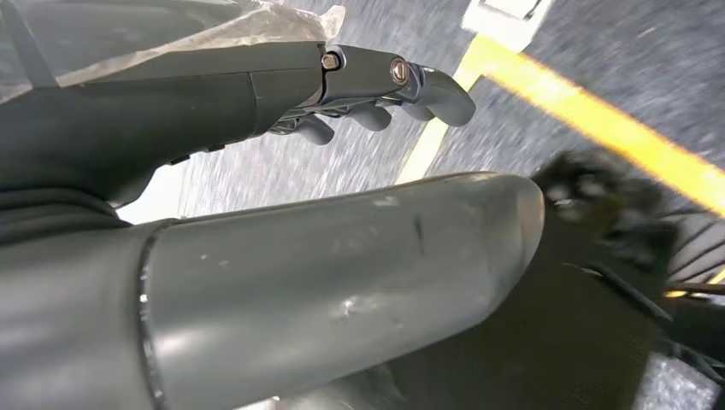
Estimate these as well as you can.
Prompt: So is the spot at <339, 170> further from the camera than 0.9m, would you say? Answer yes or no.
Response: no

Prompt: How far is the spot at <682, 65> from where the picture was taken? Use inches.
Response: around 15.2in

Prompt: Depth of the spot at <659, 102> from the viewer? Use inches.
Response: around 16.0in

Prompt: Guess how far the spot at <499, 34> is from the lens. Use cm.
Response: around 46.1cm

